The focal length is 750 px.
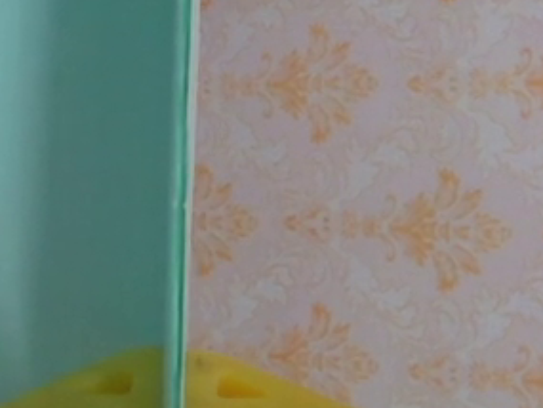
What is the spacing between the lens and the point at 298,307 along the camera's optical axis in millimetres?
404

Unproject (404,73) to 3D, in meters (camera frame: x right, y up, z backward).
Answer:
(0.065, 0.065, -0.374)

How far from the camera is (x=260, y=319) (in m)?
0.41

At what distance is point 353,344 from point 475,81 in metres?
0.15

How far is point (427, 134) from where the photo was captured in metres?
0.38

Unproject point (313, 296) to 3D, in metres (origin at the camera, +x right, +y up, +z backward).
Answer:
(0.020, -0.047, -0.401)

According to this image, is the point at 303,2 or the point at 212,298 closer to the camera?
the point at 303,2

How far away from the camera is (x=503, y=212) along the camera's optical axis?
377 millimetres

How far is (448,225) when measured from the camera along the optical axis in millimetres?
383

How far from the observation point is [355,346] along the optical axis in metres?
0.40

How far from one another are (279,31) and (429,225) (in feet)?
0.40

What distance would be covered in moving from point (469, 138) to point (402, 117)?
0.03 metres

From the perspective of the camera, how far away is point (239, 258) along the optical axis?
405 mm

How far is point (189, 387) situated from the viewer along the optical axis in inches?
3.15

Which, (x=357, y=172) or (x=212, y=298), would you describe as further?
(x=212, y=298)

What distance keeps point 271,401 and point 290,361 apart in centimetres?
33.3

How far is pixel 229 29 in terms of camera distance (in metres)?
0.38

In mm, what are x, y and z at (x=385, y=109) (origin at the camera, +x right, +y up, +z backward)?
(56, 48, -378)

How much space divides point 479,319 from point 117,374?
327 mm

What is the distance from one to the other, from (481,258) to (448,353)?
51 mm
